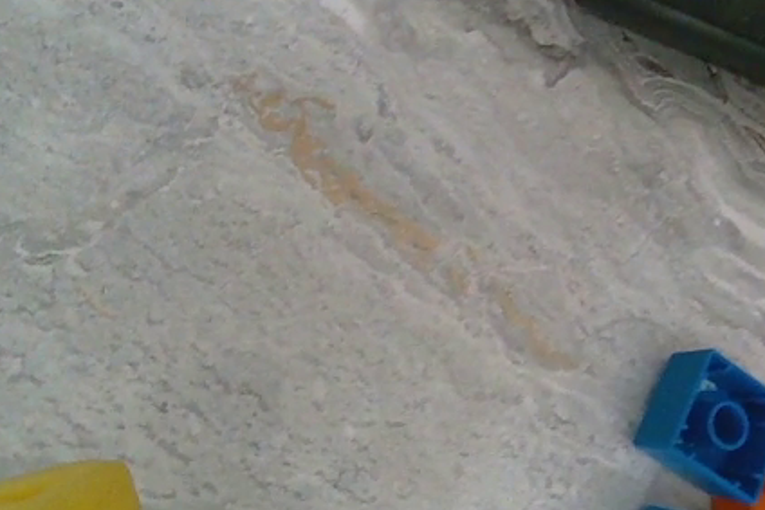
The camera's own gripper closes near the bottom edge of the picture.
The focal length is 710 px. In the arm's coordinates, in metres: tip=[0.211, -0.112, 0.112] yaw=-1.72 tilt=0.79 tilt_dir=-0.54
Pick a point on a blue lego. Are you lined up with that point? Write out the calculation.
Blue lego: at (713, 424)
Where the gripper would land if lowered straight down: (352, 466)
Offset right in the picture ~ 0.101 m
Offset up in the picture ~ 0.011 m
Picture right, in the arm's axes = (cos(yaw), sin(yaw)) = (cos(-1.72), sin(-1.72)) = (-0.149, -0.989)
Picture up, in the arm's axes = (-sin(yaw), cos(yaw)) = (0.989, -0.149)
Move = offset right * picture right + offset up * picture up = 0.101 * (-0.149, -0.989) + 0.011 * (0.989, -0.149) = (-0.004, -0.102) m
New position = tip + move = (0.211, -0.112) + (-0.004, -0.102) = (0.207, -0.214) m
Length of the move = sqrt((-0.004)**2 + (-0.102)**2) = 0.102 m
Lined up (within 0.02 m)? 0.102 >= 0.02, so no
